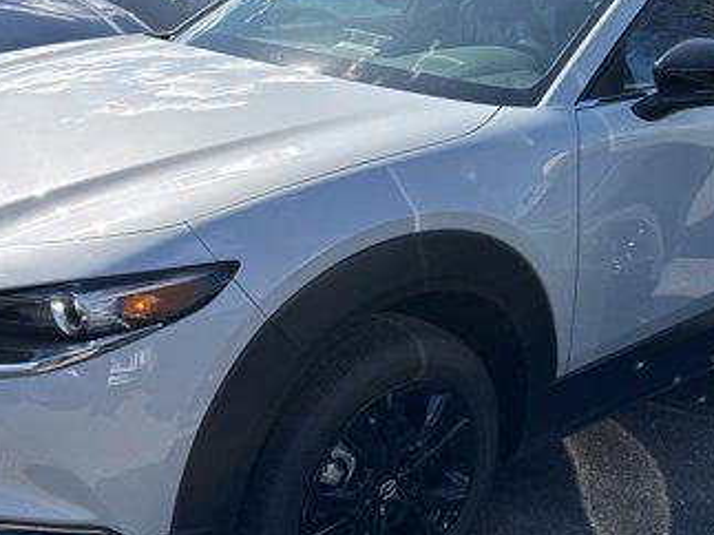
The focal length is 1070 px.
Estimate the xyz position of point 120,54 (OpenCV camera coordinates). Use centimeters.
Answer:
(-73, -66, 333)

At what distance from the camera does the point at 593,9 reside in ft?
9.48

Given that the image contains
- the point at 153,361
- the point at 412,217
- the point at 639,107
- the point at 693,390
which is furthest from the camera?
the point at 693,390

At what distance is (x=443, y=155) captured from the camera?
2.40 meters

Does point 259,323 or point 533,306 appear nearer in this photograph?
point 259,323

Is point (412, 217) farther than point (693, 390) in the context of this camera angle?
No

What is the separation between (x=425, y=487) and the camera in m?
2.60

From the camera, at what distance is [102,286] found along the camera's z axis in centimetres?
193

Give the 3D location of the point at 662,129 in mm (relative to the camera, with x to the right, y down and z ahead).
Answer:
(813, -368, 2861)

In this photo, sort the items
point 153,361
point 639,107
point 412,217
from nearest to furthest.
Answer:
1. point 153,361
2. point 412,217
3. point 639,107

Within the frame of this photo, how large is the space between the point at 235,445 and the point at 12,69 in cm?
164

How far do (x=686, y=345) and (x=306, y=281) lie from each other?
1.59 m

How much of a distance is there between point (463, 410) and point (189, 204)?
0.91m

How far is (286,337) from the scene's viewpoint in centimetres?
209

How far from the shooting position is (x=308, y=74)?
2.95m

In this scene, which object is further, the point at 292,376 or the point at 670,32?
the point at 670,32

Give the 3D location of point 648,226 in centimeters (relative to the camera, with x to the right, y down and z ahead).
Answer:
(79, -11, 288)

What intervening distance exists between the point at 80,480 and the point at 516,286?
1.12m

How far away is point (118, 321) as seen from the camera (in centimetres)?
194

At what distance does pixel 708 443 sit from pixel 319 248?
207 cm

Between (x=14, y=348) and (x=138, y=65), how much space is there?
1.39 meters

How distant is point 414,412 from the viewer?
8.24 feet

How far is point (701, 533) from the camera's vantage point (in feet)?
10.1
